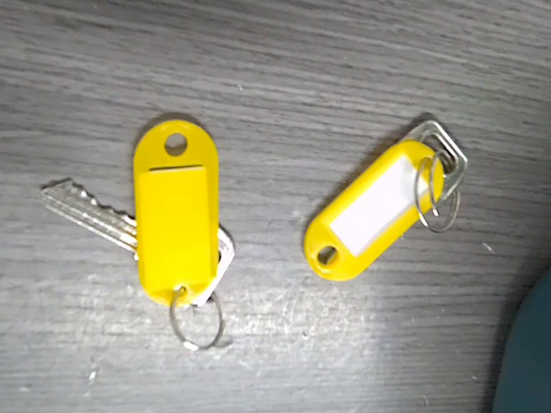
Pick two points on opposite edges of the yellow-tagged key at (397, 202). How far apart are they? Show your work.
True size ≈ 5.6 cm
Endpoints: (313, 269), (462, 152)
Apparent size = √((462 − 313)² + (269 − 152)²) = 189 px
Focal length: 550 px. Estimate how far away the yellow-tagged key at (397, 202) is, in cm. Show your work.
Distance = focal length × true size ÷ apparent size = 550 × 5.6 ÷ 189 = 16.3 cm
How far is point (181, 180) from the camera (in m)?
0.145
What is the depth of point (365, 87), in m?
0.157
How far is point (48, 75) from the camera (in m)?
0.132
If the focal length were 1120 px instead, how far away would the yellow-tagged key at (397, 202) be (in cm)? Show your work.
Distance = focal length × true size ÷ apparent size = 1120 × 5.6 ÷ 189 = 33.2 cm
